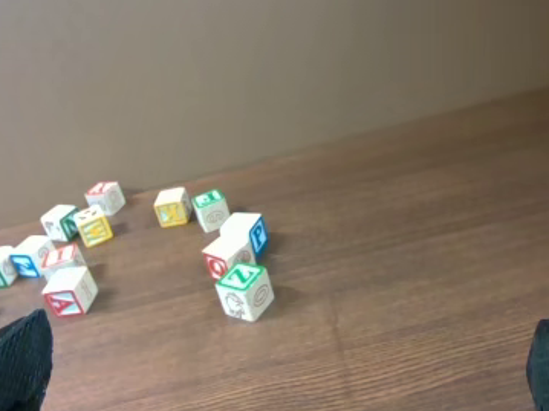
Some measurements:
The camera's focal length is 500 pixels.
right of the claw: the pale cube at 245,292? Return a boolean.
false
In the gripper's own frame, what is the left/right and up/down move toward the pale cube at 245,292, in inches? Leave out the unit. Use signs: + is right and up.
[-1.4, -6.8]
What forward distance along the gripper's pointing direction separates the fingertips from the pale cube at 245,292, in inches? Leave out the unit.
8.8
